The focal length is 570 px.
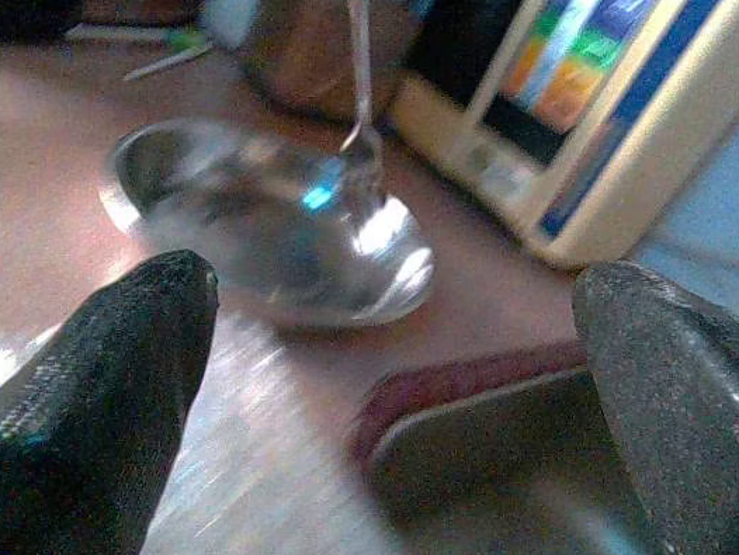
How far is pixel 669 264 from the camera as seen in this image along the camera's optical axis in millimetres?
478

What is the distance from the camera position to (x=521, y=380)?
1.053 feet

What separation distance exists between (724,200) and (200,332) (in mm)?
482

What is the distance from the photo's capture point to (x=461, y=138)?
43.6cm

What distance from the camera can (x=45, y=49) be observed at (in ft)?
1.228

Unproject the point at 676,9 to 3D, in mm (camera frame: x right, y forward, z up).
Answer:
(180, 321, 157)

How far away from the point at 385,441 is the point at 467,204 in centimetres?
25.2

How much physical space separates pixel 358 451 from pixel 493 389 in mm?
106

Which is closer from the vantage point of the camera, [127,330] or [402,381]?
[127,330]

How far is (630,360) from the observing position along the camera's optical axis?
82 mm

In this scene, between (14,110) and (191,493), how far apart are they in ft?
0.865

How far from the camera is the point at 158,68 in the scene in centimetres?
42.4

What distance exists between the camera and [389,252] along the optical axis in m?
0.314

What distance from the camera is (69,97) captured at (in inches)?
13.21

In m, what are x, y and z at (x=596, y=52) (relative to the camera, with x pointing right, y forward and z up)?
(0.146, 0.356, 0.145)

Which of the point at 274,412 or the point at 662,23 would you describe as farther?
the point at 662,23

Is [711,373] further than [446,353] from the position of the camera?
No

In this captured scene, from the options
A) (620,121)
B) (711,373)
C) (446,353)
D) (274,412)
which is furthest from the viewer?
(620,121)

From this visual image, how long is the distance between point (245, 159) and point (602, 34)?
0.240 metres

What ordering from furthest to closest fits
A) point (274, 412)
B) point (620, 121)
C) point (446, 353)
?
point (620, 121) → point (446, 353) → point (274, 412)

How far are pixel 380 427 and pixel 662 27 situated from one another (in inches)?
11.22

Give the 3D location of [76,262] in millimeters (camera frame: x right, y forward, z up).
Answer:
(-122, 230, 7)

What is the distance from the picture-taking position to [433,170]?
0.475m
